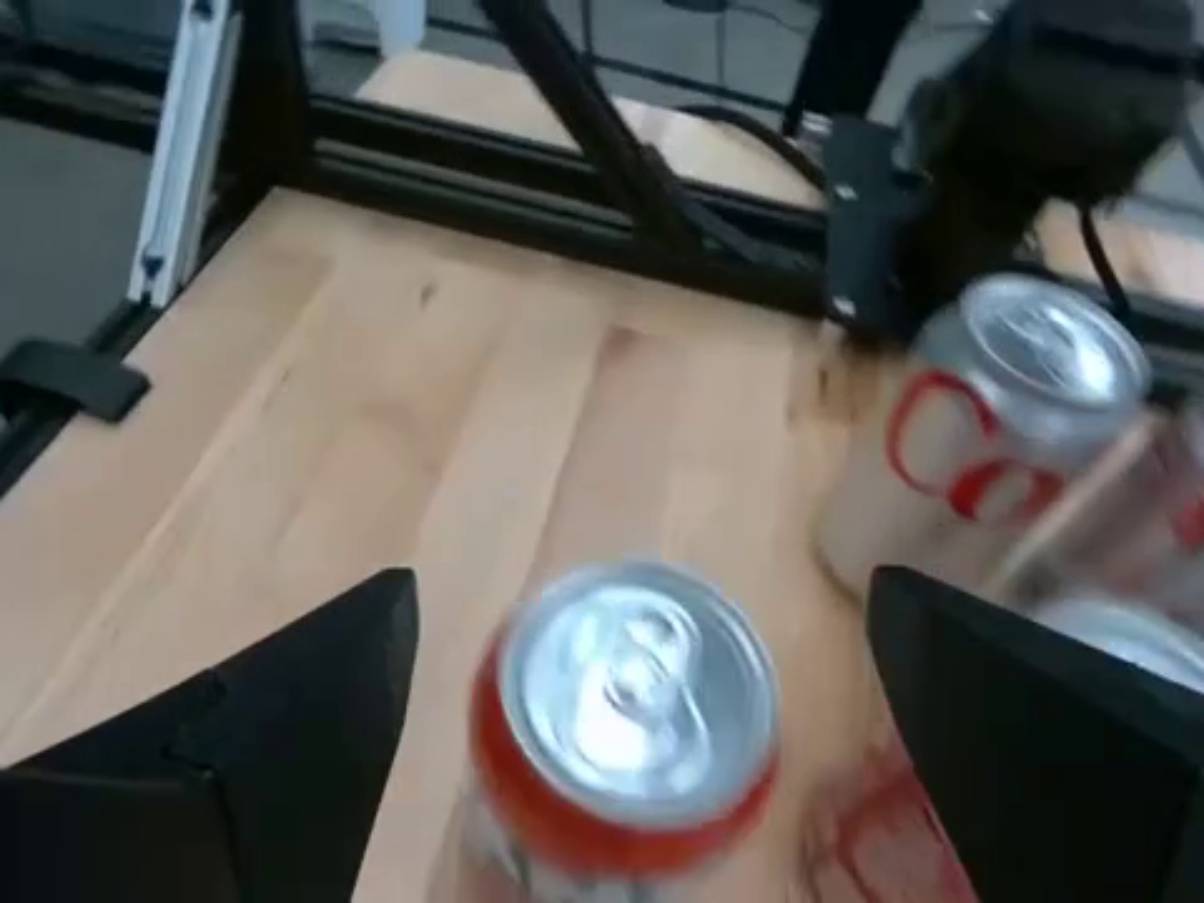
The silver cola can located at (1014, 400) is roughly 5.9 cm across.
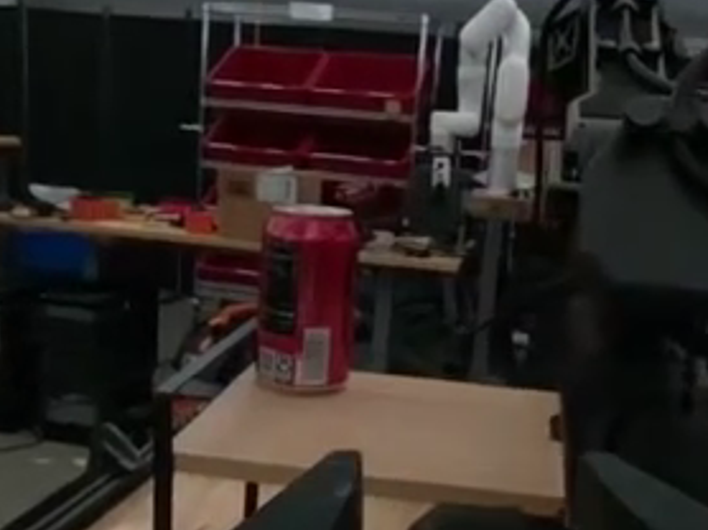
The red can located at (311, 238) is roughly 6.1 cm across.
